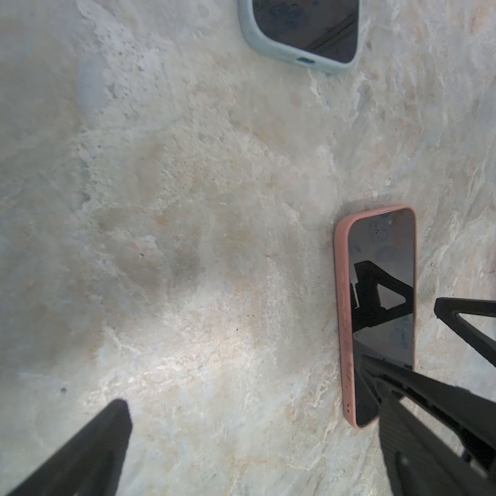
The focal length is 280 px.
As the picture shows it, must the pink-cased phone at column 342, row 230 be moved right or left so that it lines up with the unmoving gripper?
left
Looking at the photo, should the gripper move up or down to increase its distance from the pink-cased phone at column 342, row 230?
down
Does 4.3 centimeters of forward motion undershoot the pink-cased phone at column 342, row 230, in terms of where the gripper's fingertips end up? Yes or no?
yes
